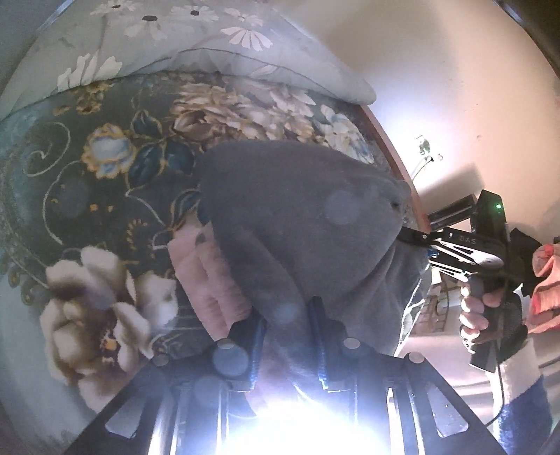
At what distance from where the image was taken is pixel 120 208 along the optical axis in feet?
0.542

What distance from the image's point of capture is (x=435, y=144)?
3.849 ft

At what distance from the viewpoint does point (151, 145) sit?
0.197 m

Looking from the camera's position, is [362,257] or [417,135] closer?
[362,257]

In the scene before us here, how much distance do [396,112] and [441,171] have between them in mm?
561

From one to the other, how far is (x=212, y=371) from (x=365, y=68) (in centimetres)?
195.4

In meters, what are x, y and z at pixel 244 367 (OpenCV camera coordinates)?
(-0.013, 0.041, 0.064)

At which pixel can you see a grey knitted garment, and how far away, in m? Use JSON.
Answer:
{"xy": [298, 217], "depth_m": 0.138}

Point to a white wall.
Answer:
(438, 70)

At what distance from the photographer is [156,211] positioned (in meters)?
0.187

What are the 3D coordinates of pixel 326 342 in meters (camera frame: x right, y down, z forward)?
(0.017, 0.038, 0.077)

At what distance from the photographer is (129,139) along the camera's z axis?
0.182m

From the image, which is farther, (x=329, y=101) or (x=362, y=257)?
(x=329, y=101)

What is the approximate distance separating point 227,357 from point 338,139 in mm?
480

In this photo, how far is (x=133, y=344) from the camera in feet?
0.461

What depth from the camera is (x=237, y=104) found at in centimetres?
29.0

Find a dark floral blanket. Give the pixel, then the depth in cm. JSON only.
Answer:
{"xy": [105, 168], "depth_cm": 16.1}

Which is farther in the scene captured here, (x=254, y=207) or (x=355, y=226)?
(x=355, y=226)

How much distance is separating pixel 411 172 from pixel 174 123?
66.89 inches

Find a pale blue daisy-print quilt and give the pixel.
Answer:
(210, 49)

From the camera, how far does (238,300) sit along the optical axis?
122 mm
